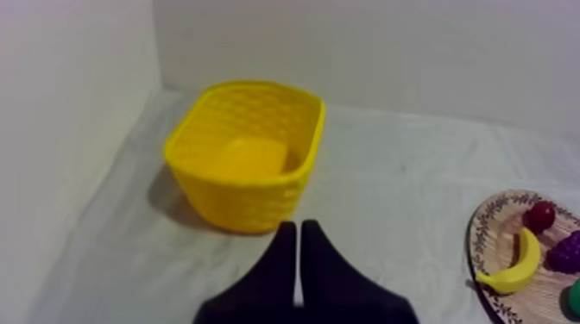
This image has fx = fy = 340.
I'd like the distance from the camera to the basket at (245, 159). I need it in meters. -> The camera is 0.563 m from the basket at (245, 159).
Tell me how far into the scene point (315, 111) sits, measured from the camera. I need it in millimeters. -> Around 507 mm.
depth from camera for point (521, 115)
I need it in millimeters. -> 672 mm from the camera.
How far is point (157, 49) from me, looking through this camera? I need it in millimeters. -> 668 mm, roughly.
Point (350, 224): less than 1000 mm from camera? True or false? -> True.
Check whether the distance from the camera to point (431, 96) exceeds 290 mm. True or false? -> True.
